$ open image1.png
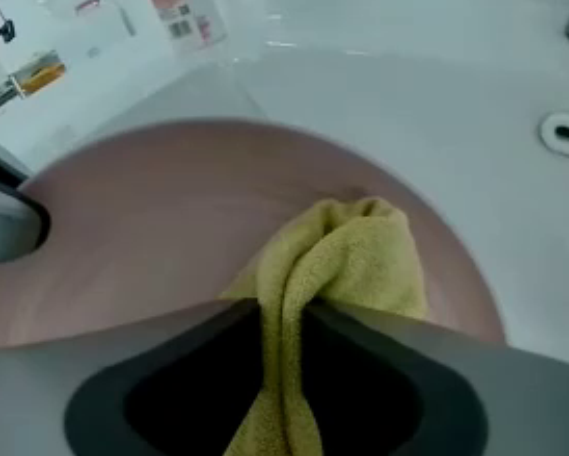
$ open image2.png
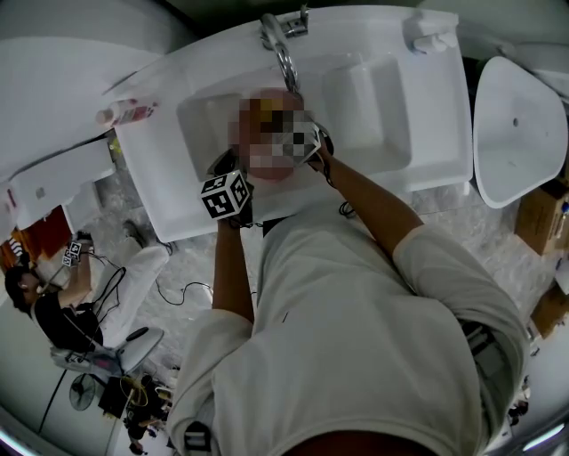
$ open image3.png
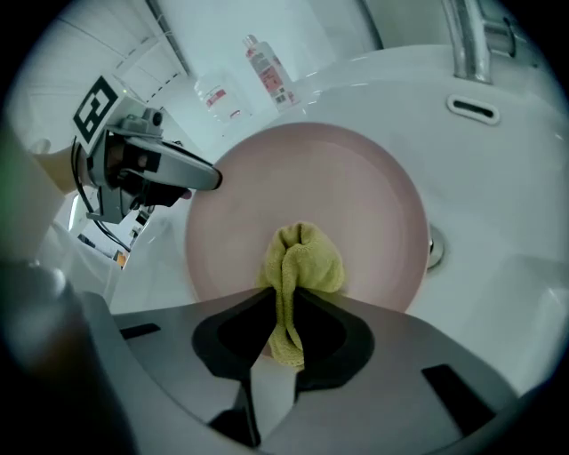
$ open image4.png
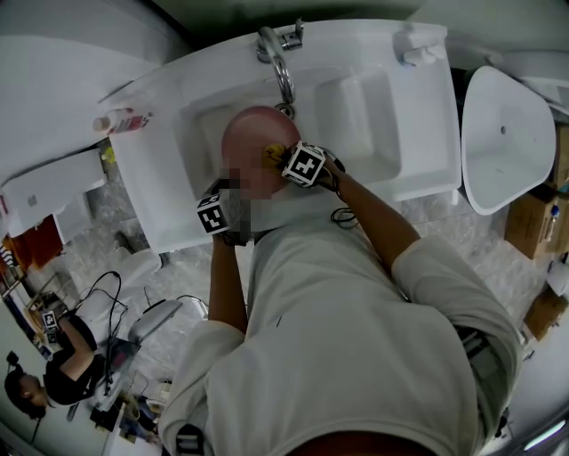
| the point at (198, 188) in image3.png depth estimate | 12.1 cm |
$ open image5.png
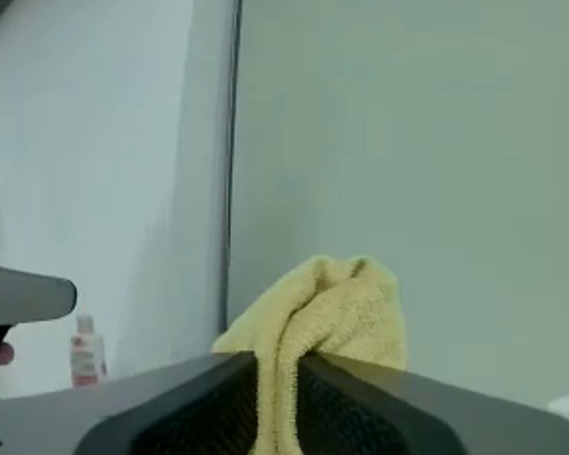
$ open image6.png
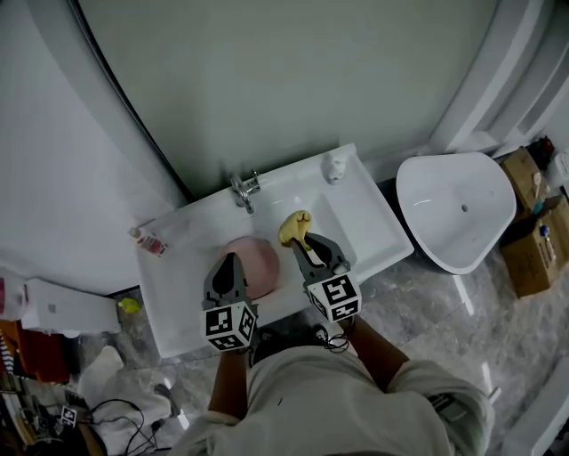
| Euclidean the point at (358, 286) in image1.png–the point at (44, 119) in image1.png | 37.9 cm |
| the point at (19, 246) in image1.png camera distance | 10.1 cm |
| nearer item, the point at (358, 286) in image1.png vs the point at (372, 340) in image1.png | the point at (372, 340) in image1.png |
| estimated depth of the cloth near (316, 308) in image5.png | 10.6 cm |
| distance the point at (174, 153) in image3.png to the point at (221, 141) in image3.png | 36.0 cm |
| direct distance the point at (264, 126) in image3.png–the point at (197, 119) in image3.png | 129.0 cm |
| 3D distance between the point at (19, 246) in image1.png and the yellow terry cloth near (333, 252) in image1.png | 11.9 cm |
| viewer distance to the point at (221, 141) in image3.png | 36.4 cm |
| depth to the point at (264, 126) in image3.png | 24.3 cm |
